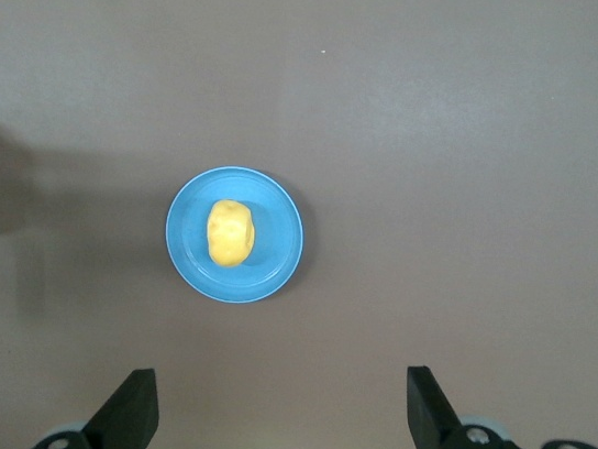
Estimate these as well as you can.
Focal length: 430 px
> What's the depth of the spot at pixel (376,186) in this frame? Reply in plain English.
That's 59.7 centimeters.
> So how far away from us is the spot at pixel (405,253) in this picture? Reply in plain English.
Approximately 61.0 centimeters.
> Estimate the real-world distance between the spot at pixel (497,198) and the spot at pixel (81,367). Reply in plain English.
Roughly 69.2 centimeters.
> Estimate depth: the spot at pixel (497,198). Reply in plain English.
58.3 centimeters.
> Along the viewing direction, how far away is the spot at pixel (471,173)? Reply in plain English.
Maybe 58.0 centimeters.
